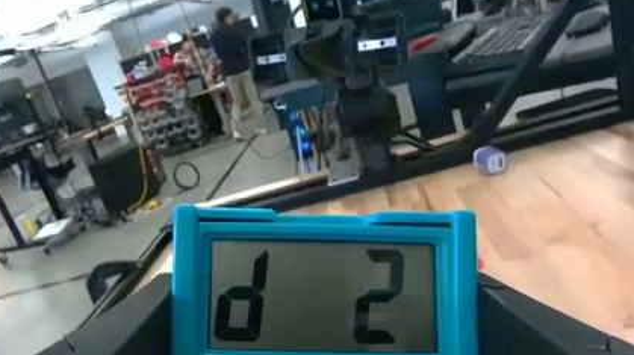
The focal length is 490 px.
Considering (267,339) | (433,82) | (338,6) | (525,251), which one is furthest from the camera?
(433,82)

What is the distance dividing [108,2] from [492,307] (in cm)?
531.3

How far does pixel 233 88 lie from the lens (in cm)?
498.0

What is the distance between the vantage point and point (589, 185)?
0.563 meters

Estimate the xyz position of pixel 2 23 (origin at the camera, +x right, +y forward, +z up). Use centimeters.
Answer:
(-300.1, 450.0, 147.6)

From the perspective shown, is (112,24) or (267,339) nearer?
(267,339)

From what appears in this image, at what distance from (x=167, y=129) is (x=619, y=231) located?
192.46 inches

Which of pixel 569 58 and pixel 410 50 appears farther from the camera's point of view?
pixel 410 50

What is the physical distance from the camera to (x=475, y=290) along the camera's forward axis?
0.321 ft

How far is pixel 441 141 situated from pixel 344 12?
1.180ft

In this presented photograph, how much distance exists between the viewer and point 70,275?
314.3cm

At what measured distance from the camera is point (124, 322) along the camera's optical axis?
0.076m

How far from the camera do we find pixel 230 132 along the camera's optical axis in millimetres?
5100

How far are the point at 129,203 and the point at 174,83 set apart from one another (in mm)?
1592

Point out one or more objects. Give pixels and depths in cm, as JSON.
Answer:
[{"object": "teal display block", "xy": [321, 299], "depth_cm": 9.4}]

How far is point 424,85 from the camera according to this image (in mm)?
1035

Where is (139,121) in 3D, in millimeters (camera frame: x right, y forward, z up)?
(-1822, 4939, 574)

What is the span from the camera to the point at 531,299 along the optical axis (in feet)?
0.305
